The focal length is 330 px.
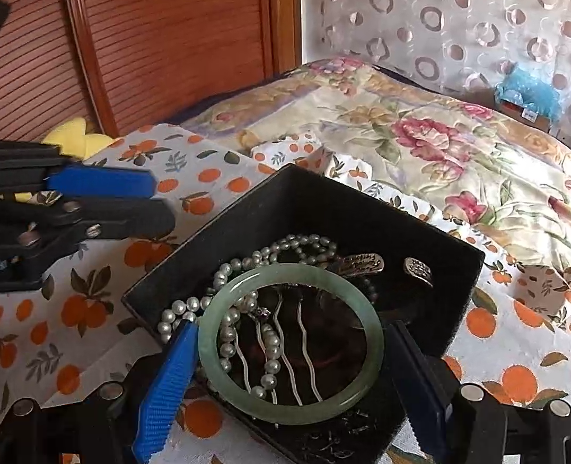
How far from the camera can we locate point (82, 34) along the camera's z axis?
1.936 ft

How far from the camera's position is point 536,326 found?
161 millimetres

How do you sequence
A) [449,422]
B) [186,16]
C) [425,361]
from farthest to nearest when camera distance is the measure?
1. [186,16]
2. [425,361]
3. [449,422]

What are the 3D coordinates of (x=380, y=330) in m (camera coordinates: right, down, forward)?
(0.037, 0.038, 0.120)

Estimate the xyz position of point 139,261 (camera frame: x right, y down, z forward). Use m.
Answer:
(-0.109, 0.021, 0.226)

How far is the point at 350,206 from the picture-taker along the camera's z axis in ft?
0.589

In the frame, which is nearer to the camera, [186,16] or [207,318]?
[207,318]

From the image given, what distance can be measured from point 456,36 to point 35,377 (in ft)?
6.678

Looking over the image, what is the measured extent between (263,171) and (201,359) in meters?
0.202

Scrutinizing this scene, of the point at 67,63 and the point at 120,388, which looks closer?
the point at 120,388

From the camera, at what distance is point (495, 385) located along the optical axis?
0.143 metres

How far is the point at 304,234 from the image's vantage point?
0.712ft

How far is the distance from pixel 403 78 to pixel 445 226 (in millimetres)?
864

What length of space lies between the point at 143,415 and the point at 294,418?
54 mm

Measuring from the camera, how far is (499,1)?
1.094 metres

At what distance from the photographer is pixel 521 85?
127.6 centimetres

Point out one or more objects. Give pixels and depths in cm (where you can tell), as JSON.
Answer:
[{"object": "pale green jade bangle", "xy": [293, 409]}, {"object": "pearl necklace", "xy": [187, 308]}, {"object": "black open box", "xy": [240, 215], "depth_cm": 18.0}, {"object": "wavy silver hairpin", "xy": [286, 359], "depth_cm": 15.3}, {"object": "silver ring", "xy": [418, 269]}]

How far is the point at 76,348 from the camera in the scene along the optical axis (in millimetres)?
176
